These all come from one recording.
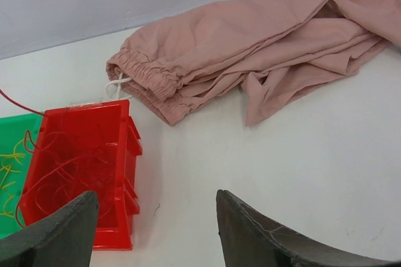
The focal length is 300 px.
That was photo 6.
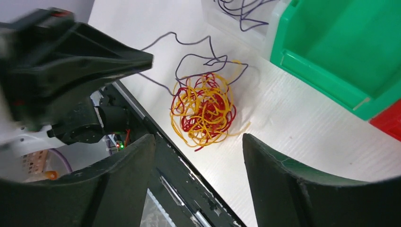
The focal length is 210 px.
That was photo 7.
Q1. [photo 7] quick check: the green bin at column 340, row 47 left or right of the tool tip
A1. right

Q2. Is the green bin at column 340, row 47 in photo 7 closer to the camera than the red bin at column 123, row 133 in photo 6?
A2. yes

